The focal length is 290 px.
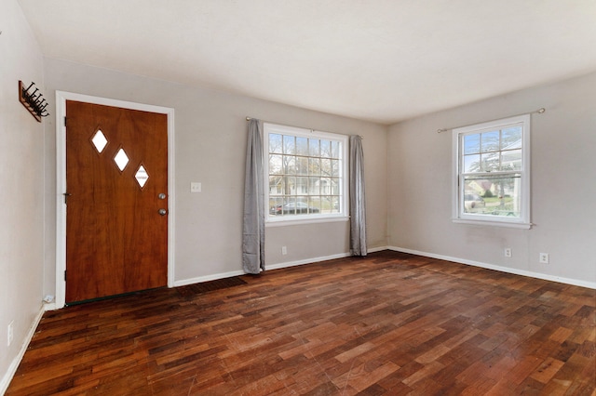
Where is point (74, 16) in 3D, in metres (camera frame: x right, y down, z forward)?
(-1.72, -1.39, 2.19)

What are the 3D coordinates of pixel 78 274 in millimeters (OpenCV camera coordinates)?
(-2220, 778, 2898)

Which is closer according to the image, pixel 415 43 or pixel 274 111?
pixel 415 43

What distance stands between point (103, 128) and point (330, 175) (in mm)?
3247

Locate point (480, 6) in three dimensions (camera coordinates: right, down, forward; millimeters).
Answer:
(1337, -1405, 2092)

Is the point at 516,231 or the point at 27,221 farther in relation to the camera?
the point at 516,231

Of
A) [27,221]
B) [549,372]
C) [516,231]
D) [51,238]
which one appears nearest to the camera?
[549,372]

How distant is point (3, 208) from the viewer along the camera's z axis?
1704 millimetres

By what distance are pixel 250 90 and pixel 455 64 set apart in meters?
2.38

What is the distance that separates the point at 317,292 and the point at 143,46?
300 centimetres

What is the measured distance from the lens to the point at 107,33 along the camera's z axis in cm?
242

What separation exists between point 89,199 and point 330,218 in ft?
10.7

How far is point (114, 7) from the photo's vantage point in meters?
2.09

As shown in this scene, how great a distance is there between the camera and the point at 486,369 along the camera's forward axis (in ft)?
5.90

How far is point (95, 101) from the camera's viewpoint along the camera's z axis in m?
2.99

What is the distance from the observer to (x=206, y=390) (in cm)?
160

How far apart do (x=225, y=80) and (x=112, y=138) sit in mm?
1403

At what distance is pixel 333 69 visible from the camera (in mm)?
3111

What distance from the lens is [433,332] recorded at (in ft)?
7.49

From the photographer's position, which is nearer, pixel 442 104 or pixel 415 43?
pixel 415 43

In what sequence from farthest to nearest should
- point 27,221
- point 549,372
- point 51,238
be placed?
point 51,238
point 27,221
point 549,372

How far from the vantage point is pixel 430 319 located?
2523 mm

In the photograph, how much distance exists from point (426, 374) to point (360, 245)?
323 centimetres
